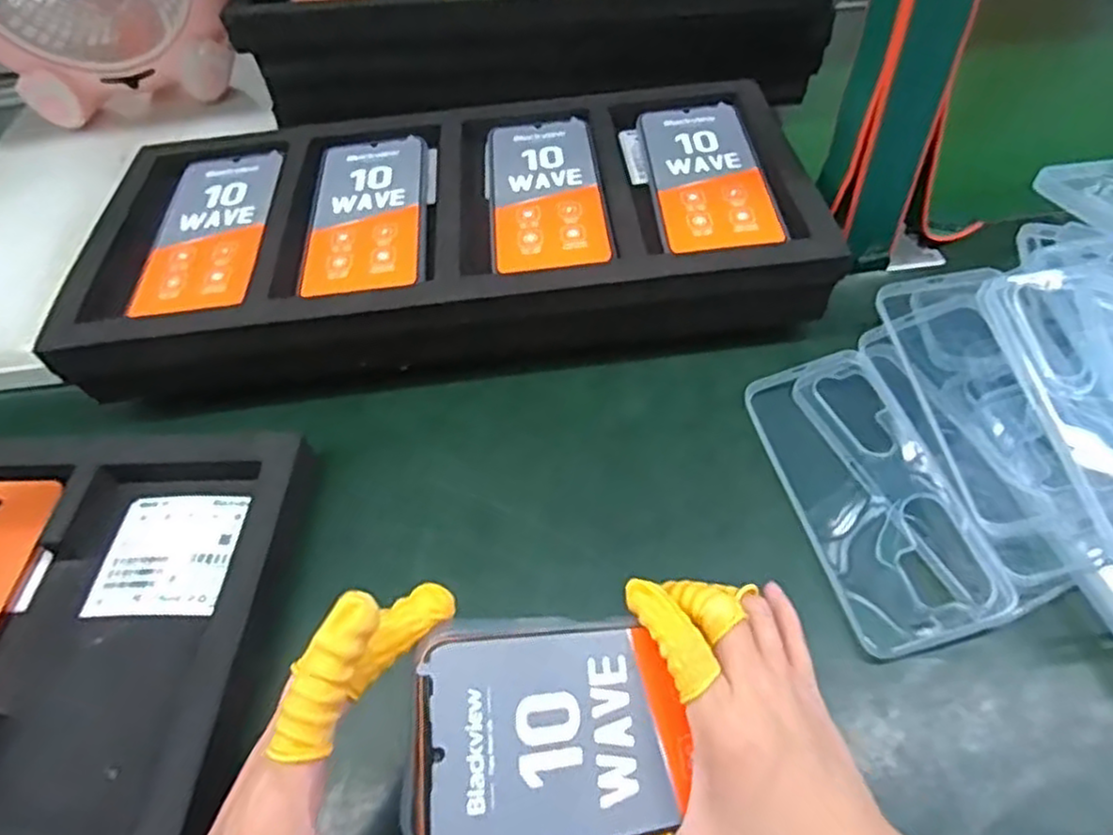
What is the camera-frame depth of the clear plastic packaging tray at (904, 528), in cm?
41.4
